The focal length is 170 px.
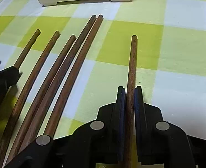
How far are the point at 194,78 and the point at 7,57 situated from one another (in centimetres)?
20.9

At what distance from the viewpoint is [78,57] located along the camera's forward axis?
16.2 cm

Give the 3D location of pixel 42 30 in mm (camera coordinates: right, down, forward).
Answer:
(-80, -64, 203)

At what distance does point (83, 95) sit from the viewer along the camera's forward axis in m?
0.146

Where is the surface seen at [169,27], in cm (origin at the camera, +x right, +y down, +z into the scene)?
(6.9, -5.7, 16.1)

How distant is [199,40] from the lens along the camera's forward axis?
5.74 inches

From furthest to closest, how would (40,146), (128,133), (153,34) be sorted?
1. (153,34)
2. (128,133)
3. (40,146)

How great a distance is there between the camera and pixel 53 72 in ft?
0.532

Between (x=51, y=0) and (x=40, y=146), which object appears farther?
(x=51, y=0)

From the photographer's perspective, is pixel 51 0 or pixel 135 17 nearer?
pixel 135 17

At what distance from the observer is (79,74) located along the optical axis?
0.515 feet

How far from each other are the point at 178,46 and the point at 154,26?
0.036 meters

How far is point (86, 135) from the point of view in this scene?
80 millimetres

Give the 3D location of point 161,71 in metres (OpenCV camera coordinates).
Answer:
(0.050, -0.010, 0.140)

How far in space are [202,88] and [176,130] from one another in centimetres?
6.6

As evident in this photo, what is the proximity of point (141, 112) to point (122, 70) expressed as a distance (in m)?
0.059

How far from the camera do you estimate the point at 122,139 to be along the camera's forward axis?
0.083 meters

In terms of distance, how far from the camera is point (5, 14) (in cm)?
25.5

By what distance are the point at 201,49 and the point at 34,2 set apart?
0.259m

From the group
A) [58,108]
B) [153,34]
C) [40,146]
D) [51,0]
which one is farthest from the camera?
[51,0]

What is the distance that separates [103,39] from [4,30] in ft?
0.553

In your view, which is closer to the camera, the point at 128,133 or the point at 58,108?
the point at 128,133

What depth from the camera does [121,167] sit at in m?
0.111
